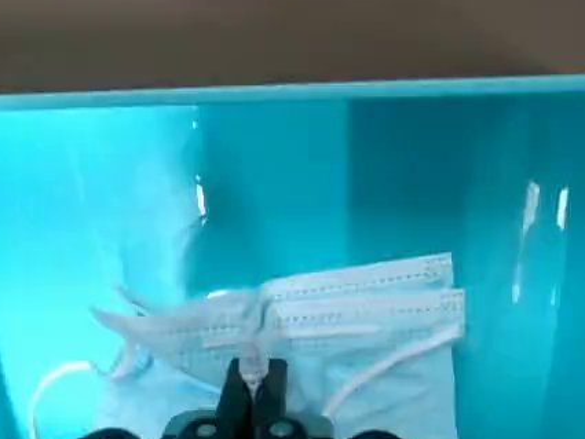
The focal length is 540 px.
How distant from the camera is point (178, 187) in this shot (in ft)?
0.822

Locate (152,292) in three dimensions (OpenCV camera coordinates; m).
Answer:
(-0.071, 0.037, 0.269)

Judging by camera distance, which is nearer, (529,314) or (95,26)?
(95,26)

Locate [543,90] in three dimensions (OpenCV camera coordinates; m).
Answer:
(0.059, -0.031, 0.126)

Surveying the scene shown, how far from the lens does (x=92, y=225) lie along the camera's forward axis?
259 mm

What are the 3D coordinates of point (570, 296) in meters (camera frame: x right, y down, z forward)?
(0.130, 0.036, 0.251)

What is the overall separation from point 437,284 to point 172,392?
0.088 m

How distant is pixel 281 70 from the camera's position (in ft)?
0.756

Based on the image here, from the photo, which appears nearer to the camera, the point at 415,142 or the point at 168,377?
the point at 168,377

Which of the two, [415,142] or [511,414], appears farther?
[511,414]

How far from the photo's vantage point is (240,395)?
128 millimetres

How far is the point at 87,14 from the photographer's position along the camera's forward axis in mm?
227

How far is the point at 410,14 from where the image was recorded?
0.220m

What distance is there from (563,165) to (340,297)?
13.8 cm

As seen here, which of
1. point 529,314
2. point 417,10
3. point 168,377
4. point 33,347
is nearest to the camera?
point 168,377

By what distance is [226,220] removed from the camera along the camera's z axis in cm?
25.4

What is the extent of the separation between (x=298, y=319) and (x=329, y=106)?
11.0cm

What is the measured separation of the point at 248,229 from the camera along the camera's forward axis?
255 mm

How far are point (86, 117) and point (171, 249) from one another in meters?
0.073

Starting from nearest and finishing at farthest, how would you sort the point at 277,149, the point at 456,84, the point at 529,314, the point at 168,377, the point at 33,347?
1. the point at 456,84
2. the point at 168,377
3. the point at 277,149
4. the point at 529,314
5. the point at 33,347

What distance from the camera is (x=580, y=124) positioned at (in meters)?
0.227

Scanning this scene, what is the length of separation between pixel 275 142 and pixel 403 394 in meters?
0.122

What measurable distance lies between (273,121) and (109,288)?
0.119 metres
